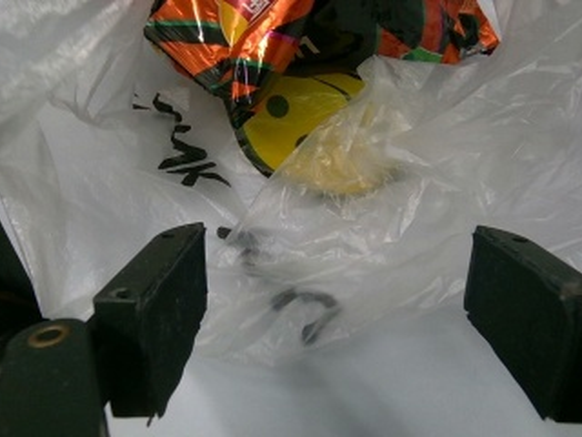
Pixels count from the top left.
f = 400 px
### depth of the surface at [219, 20]
Measured from the camera, the surface at [219, 20] is 17.6cm away.

### Judging from the image, how far is the surface at [279, 406] from the surface at [219, 20]?
distance from the surface at [279, 406] to the surface at [219, 20] is roughly 16.2cm

### Estimate, in the real 3D scene, the distance from the surface at [346, 306] to the surface at [581, 86].
In the real scene, the surface at [346, 306] and the surface at [581, 86] are separated by 17.9cm, point to point.

### Compute the depth of the surface at [346, 306] in camera coordinates.
The surface at [346, 306] sits 16.2cm from the camera.

### camera distance: the surface at [222, 170] less than the surface at [279, 406]? Yes or no?
no

### ok so the surface at [288, 405] and the surface at [388, 73], which one is further away from the camera in this shot
Of the surface at [288, 405] and the surface at [388, 73], the more remote from the camera is the surface at [388, 73].

